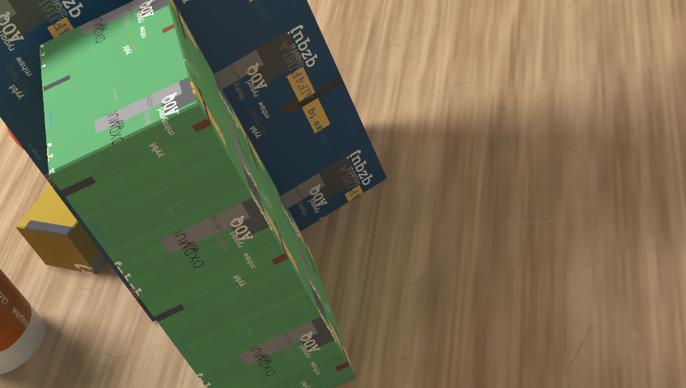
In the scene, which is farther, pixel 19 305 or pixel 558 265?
pixel 19 305

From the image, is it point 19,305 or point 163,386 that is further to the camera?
point 19,305

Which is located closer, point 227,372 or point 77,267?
point 227,372

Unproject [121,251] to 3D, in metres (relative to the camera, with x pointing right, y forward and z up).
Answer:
(-0.089, 0.432, -0.023)

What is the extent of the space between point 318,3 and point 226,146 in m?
0.360

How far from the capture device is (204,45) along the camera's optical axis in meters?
0.516

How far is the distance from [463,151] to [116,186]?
0.803ft

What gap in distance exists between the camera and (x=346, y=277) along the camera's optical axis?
0.564m

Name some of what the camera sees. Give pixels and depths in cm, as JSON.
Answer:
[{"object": "box", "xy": [185, 201], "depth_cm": 42.5}]

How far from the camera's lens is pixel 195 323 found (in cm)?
46.6

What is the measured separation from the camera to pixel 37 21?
1.560 feet

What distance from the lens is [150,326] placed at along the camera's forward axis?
0.590 m

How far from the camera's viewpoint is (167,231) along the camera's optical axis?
43.2cm

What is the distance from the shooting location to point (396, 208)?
58.8 cm

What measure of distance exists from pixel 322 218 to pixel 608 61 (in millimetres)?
186

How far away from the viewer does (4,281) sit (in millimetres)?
591

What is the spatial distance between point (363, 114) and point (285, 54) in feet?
0.421

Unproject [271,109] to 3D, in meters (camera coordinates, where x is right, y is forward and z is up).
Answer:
(-0.037, 0.551, 0.043)
